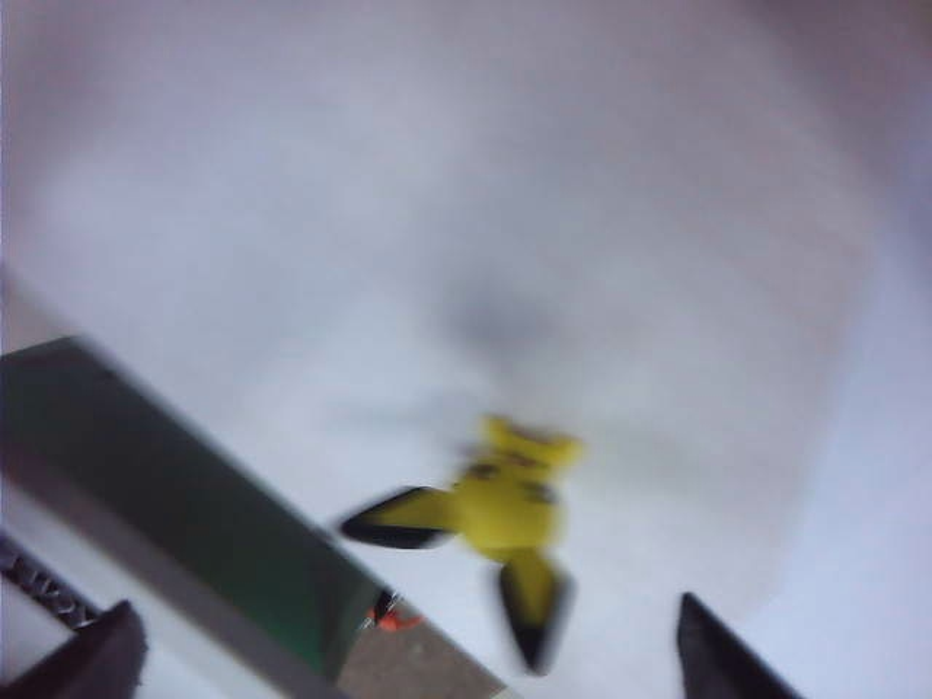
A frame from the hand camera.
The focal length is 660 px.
[request] How big is the gap between the gripper tips and the black-eared doll located at 508,508?
(1) 0.061 meters
(2) 0.043 meters
(3) 0.087 meters
[reply] 3
